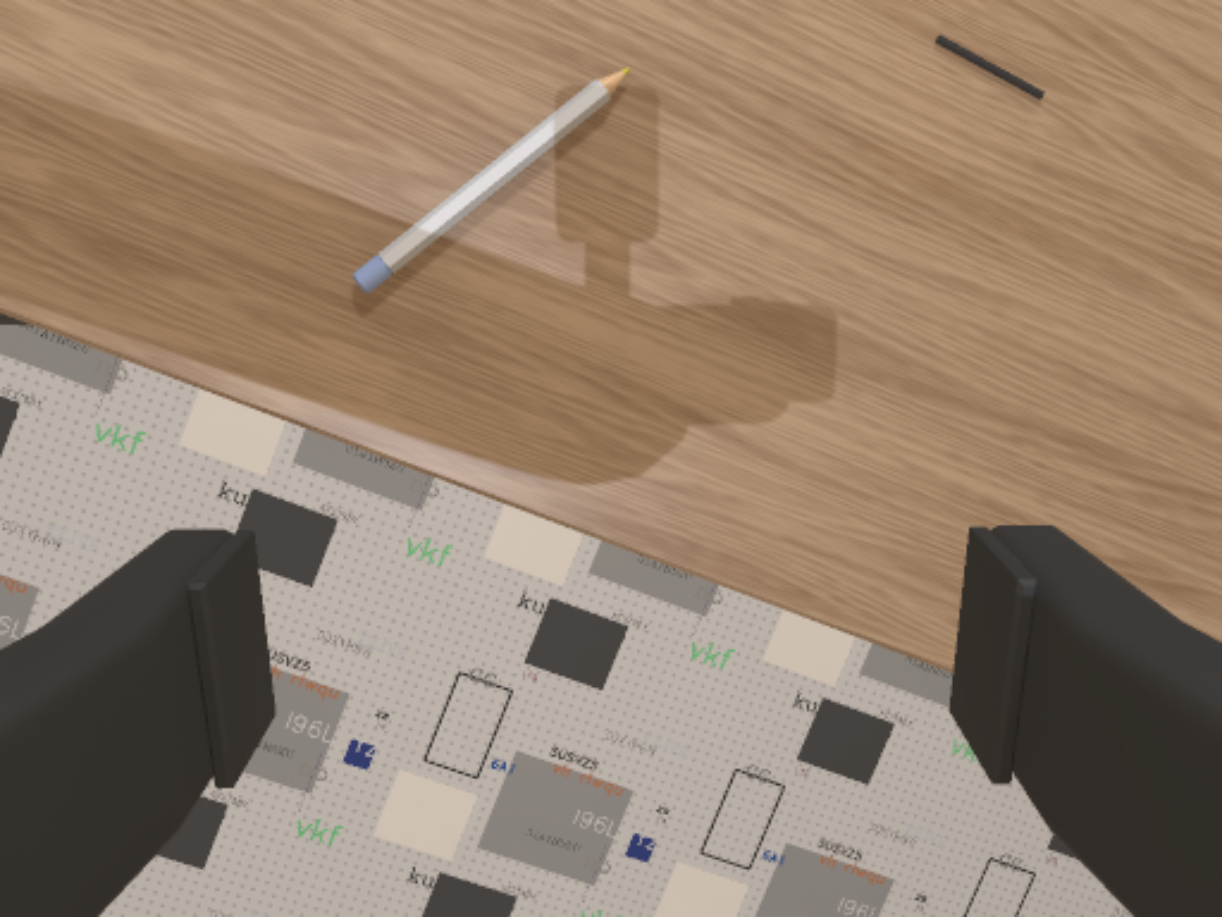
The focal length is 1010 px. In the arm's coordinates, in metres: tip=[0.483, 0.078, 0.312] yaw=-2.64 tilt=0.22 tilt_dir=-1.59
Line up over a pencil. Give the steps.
Pencil: at (488, 182)
Spot straight below the gripper: (533, 426)
Error right in the picture ≈ -0.016 m
Error up in the picture ≈ 0.086 m
Picture right, in the arm's axes = (cos(yaw), sin(yaw)) = (cos(-2.64), sin(-2.64)) = (-0.877, -0.481)
Picture up, in the arm's axes = (-sin(yaw), cos(yaw)) = (0.481, -0.877)
Move = error right × picture right + error up × picture up = -0.016 × (-0.877, -0.481) + 0.086 × (0.481, -0.877) = (0.055, -0.068) m
Target = tip + move = (0.483, 0.078) + (0.055, -0.068) = (0.538, 0.010) m
Distance to move = √(0.055² + (-0.068)²) = 0.087 m
Already lined up (within 0.02 m)? 0.087 ≥ 0.02, so no
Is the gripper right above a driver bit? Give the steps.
Driver bit: at (989, 68)
Spot straight below the gripper: (533, 426)
Error right in the picture ≈ 0.170 m
Error up in the picture ≈ 0.131 m
Picture right, in the arm's axes = (cos(yaw), sin(yaw)) = (cos(-2.64), sin(-2.64)) = (-0.877, -0.481)
Picture up, in the arm's axes = (-sin(yaw), cos(yaw)) = (0.481, -0.877)
Move = error right × picture right + error up × picture up = 0.170 × (-0.877, -0.481) + 0.131 × (0.481, -0.877) = (-0.086, -0.197) m
Target = tip + move = (0.483, 0.078) + (-0.086, -0.197) = (0.397, -0.119) m
Distance to move = √((-0.086)² + (-0.197)²) = 0.215 m
Lined up (within 0.02 m)? 0.215 ≥ 0.02, so no
